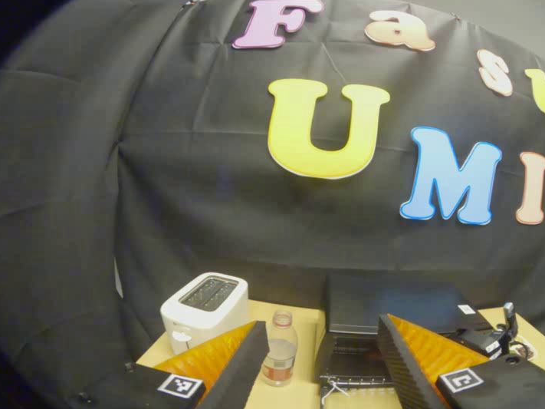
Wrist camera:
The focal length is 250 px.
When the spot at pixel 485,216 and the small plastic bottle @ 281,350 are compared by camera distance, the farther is the spot at pixel 485,216.
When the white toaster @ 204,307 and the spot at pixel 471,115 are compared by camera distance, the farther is the spot at pixel 471,115.
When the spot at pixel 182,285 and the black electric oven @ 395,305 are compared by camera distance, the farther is the spot at pixel 182,285.
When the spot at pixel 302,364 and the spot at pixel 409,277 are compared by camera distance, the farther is the spot at pixel 409,277.
